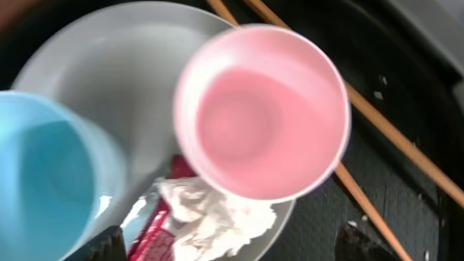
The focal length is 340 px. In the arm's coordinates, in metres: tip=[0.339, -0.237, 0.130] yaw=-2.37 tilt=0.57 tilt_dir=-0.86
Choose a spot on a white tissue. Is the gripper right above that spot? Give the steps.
White tissue: pixel (225, 219)
Spot straight below the gripper: (222, 197)
Gap right in the picture ~ 0.003 m
Gap up in the picture ~ -0.014 m
Picture right, in the arm's axes = (cos(yaw), sin(yaw)) = (cos(-2.37), sin(-2.37)) = (-0.717, -0.697)
Picture up, in the arm's axes = (-sin(yaw), cos(yaw)) = (0.697, -0.717)
Move = gap right * picture right + gap up * picture up = 0.003 * (-0.717, -0.697) + (-0.014) * (0.697, -0.717) = (-0.012, 0.008) m
Goal = tip + move = (0.339, -0.237) + (-0.012, 0.008) = (0.327, -0.229) m
Length of the move = sqrt((-0.012)**2 + 0.008**2) = 0.014 m
Lined up (within 0.02 m)? 0.014 < 0.02, so yes
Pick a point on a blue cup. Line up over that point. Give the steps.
Blue cup: pixel (16, 184)
Spot straight below the gripper: (222, 197)
Gap right in the picture ~ -0.114 m
Gap up in the picture ~ 0.009 m
Picture right, in the arm's axes = (cos(yaw), sin(yaw)) = (cos(-2.37), sin(-2.37)) = (-0.717, -0.697)
Picture up, in the arm's axes = (-sin(yaw), cos(yaw)) = (0.697, -0.717)
Move = gap right * picture right + gap up * picture up = -0.114 * (-0.717, -0.697) + 0.009 * (0.697, -0.717) = (0.088, 0.073) m
Goal = tip + move = (0.339, -0.237) + (0.088, 0.073) = (0.427, -0.164) m
Length of the move = sqrt(0.088**2 + 0.073**2) = 0.114 m
Lined up before moving (within 0.02 m)? 0.114 >= 0.02, so no
